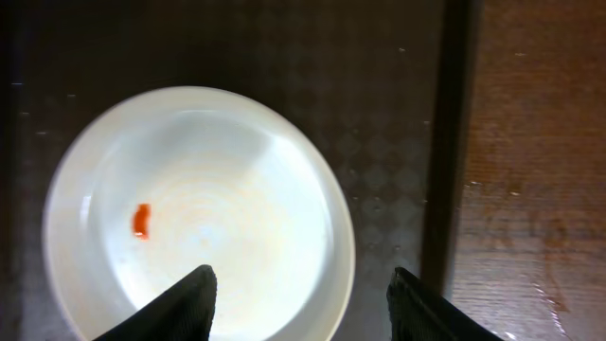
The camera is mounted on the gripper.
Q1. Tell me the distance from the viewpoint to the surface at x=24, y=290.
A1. 21.8 cm.

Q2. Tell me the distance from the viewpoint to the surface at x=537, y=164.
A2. 17.7 cm.

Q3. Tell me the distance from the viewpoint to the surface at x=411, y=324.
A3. 7.6 cm.

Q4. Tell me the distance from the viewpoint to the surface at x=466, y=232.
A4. 18.3 cm.

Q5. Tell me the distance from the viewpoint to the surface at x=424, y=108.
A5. 18.0 cm.

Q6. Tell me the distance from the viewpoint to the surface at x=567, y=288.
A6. 17.8 cm.

